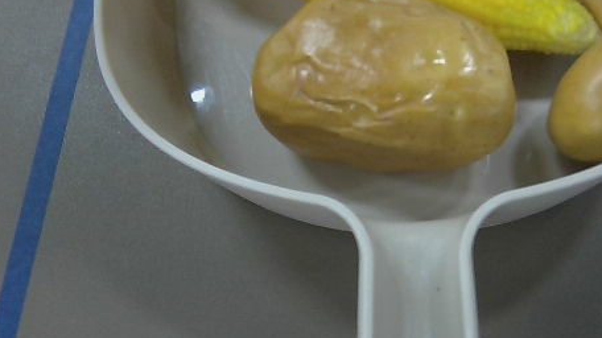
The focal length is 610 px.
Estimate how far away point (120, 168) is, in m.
0.241
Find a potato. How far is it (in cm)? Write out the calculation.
Position in the image: (378, 79)
Opposite edges: (252, 80), (511, 80)
Size in the image = 511 - 252 = 259 px
True size ≈ 8.2 cm
Depth = focal length · true size / size in the image = 610 · 8.2 / 259 = 19.3 cm
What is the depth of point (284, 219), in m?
0.233
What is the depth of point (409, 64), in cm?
18.8
